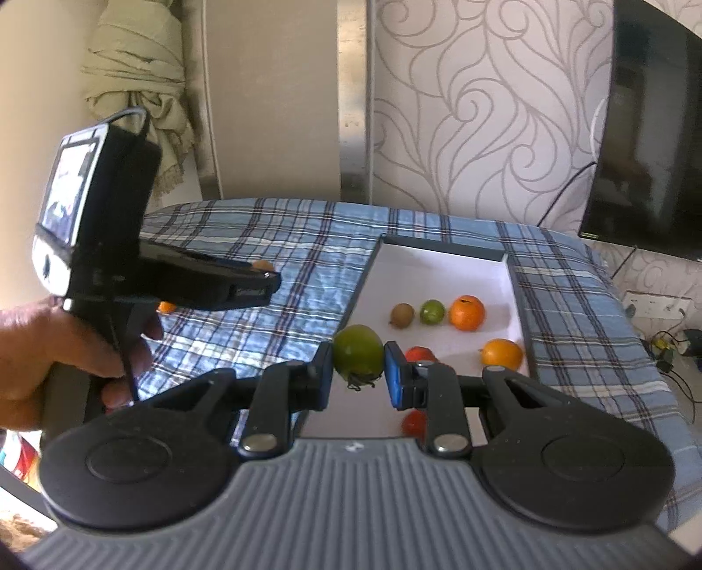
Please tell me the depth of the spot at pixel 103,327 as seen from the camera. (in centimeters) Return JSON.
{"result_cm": 12.4}
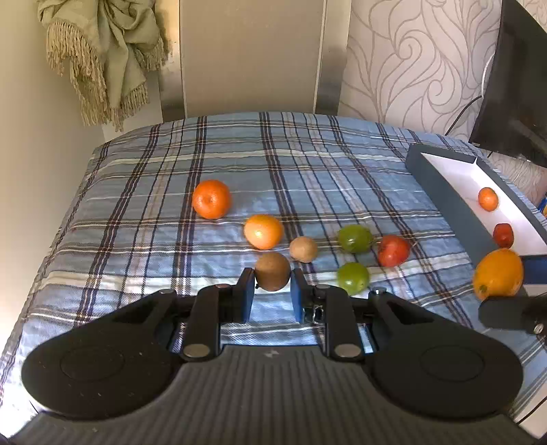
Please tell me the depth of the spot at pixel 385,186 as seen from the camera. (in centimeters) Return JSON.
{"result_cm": 32.1}
